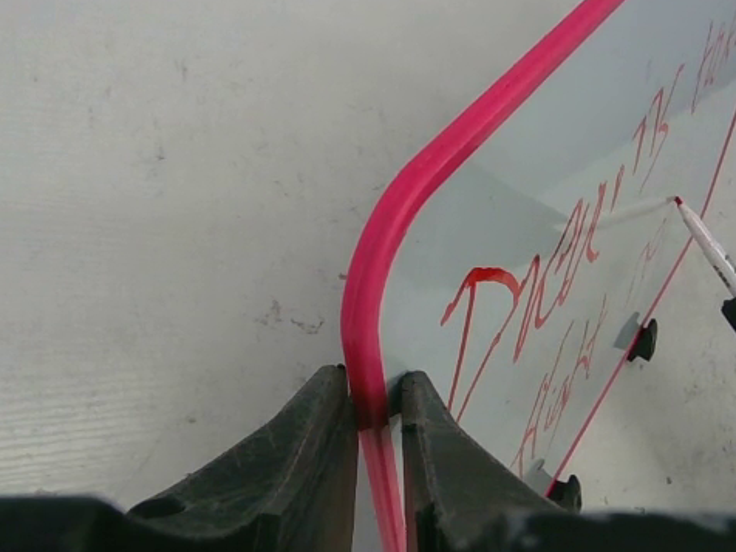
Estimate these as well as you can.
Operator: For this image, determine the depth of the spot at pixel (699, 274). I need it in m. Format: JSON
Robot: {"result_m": 0.55}
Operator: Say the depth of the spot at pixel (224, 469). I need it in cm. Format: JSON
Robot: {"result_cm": 9}
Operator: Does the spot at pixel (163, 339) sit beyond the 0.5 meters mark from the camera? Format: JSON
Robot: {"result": false}
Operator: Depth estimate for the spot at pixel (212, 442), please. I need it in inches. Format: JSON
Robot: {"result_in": 13}
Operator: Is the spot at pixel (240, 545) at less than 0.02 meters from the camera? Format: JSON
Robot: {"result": false}
